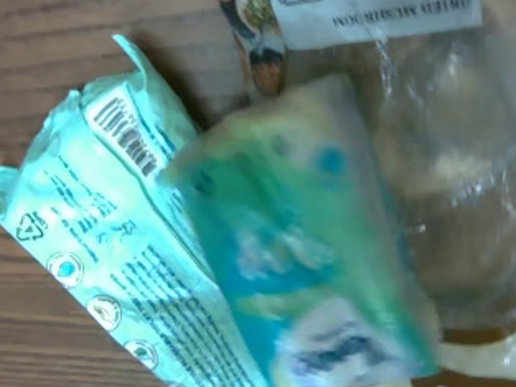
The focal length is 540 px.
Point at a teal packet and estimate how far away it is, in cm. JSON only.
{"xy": [277, 181], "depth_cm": 12.0}
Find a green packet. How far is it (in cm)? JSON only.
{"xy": [88, 208], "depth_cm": 16.9}
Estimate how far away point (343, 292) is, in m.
0.13
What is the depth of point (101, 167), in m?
0.16
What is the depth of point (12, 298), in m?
0.21
